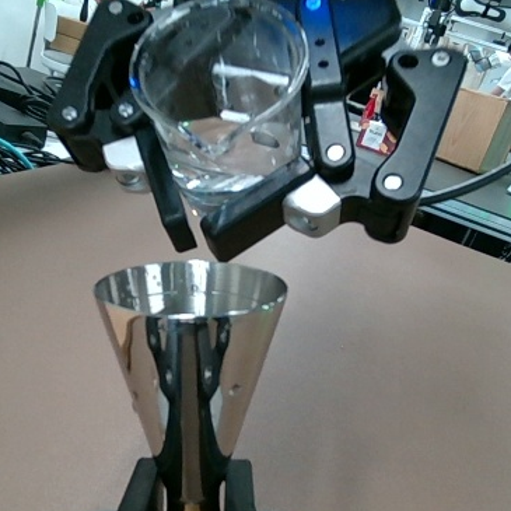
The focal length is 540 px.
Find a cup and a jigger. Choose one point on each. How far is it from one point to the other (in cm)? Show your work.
Cup: at (217, 70), depth ≈ 18.7 cm
Jigger: at (189, 325), depth ≈ 11.3 cm
Offset across the image ≈ 8.3 cm
Depth offset = 18.7 - 11.3 = 7.4 cm
Distance = √(offset across the image² + depth offset²) = √(8.3² + 7.4²) = 11.1 cm
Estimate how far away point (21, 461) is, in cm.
30.3
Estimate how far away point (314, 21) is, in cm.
21.0
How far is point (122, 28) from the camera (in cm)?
22.1
